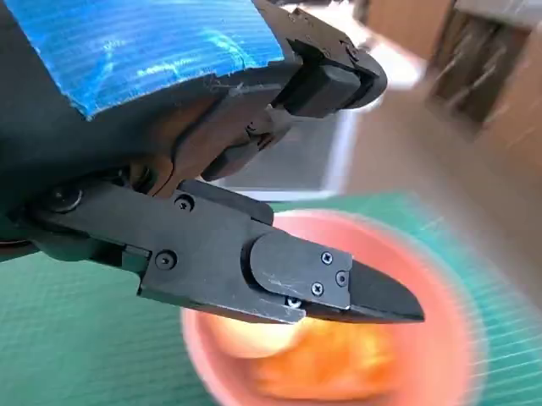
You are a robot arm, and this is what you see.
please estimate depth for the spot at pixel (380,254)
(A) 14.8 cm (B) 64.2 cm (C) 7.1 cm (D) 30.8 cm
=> D
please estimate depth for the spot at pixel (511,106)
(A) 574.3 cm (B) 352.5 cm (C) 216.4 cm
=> C
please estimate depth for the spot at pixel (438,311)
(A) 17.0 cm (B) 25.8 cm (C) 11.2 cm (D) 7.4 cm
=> B
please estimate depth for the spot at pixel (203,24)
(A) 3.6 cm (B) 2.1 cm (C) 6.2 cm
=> C
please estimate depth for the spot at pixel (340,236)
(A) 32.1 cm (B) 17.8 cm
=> A
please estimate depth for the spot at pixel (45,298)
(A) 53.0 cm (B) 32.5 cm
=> B
